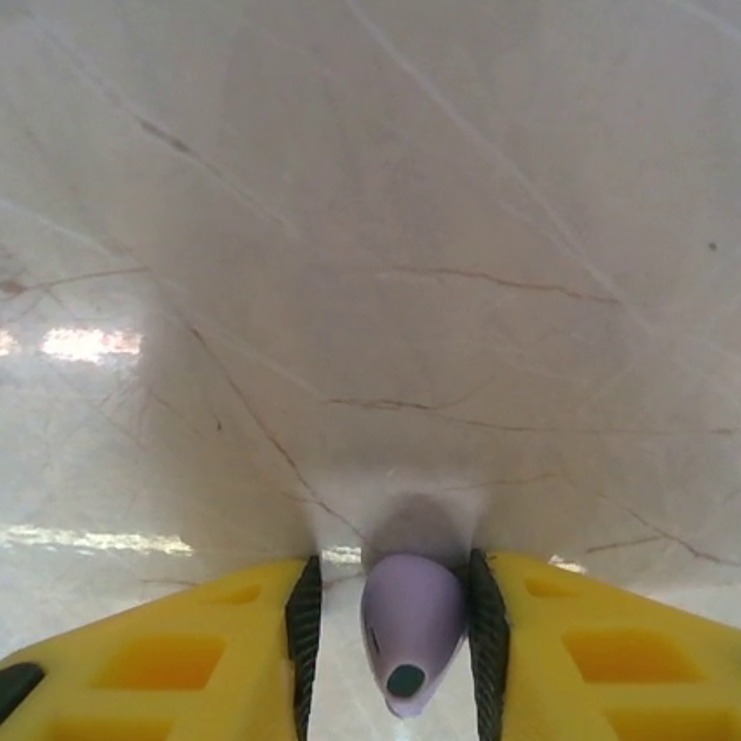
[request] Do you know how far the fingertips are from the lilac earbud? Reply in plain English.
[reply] The lilac earbud sits 1.0 cm from the gripper's fingertips.
